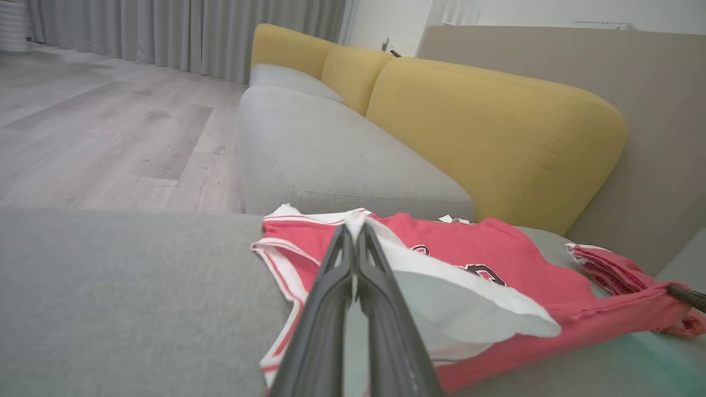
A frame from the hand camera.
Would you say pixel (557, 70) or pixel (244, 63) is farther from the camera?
Pixel (244, 63).
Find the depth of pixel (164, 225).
Approximately 27.5 cm.
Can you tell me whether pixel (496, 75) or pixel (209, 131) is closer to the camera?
Pixel (496, 75).
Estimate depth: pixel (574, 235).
Approximately 81.1 cm.
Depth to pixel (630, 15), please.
Approximately 91.6 cm.
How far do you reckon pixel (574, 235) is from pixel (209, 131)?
Approximately 174.6 cm.
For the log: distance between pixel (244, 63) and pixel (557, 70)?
Approximately 306.5 cm.
